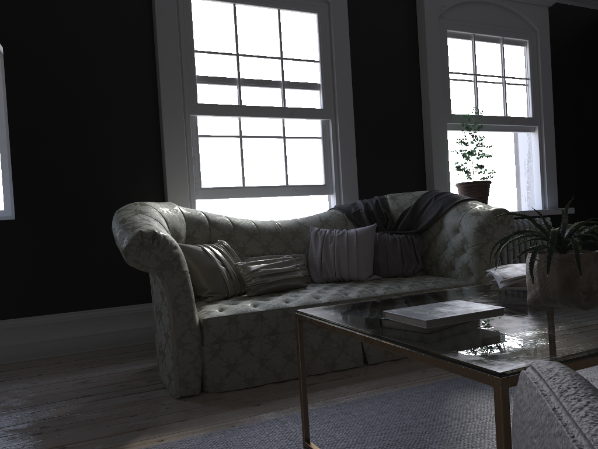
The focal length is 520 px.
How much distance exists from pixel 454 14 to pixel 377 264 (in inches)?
128

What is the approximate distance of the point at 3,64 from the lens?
4.20 meters

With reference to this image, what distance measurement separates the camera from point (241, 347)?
9.78 ft

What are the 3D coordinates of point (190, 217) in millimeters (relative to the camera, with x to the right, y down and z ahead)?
(-794, -129, 3795)

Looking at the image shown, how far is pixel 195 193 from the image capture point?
4.48 m

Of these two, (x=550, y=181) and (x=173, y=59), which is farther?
(x=550, y=181)

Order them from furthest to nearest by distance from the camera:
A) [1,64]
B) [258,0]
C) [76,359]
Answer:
[258,0]
[1,64]
[76,359]

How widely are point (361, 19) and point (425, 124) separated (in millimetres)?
1264

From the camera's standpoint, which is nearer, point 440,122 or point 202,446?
point 202,446

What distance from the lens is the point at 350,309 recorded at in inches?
80.4

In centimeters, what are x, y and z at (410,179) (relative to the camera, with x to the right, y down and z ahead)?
(118, -59, 549)

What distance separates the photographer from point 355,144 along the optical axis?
522 cm

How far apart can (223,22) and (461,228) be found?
2.71m

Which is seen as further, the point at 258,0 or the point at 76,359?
the point at 258,0

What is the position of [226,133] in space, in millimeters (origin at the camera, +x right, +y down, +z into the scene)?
(-649, -909, 4625)

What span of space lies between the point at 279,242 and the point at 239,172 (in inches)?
36.1

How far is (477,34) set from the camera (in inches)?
227

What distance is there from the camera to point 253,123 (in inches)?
186

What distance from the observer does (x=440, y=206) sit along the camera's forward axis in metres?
4.14

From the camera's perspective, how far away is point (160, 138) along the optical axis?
14.5 ft

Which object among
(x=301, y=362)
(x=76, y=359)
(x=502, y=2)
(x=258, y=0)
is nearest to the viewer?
(x=301, y=362)

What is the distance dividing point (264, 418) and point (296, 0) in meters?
3.87

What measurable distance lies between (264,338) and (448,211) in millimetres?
1902
